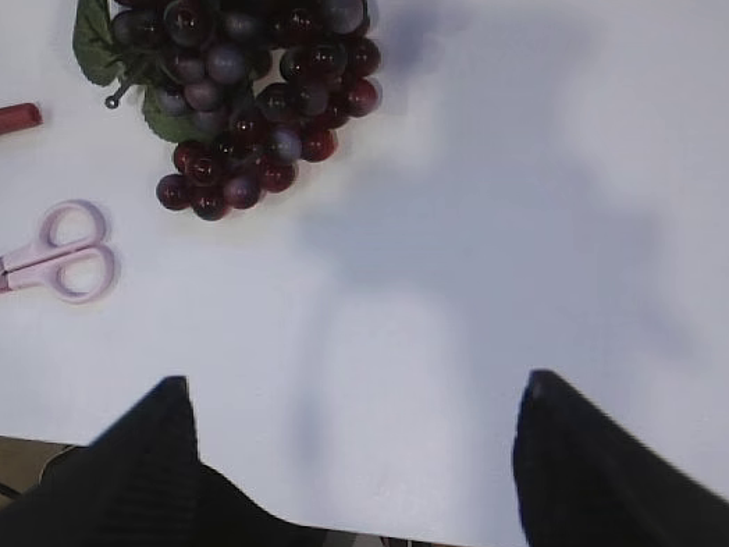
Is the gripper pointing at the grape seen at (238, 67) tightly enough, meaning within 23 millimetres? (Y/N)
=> N
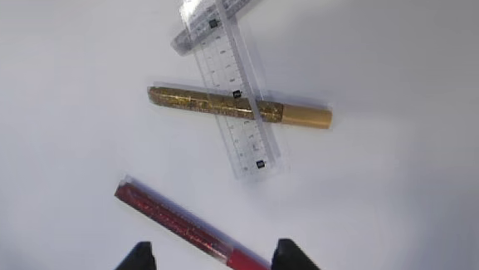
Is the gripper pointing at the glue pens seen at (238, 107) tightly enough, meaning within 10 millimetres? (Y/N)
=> N
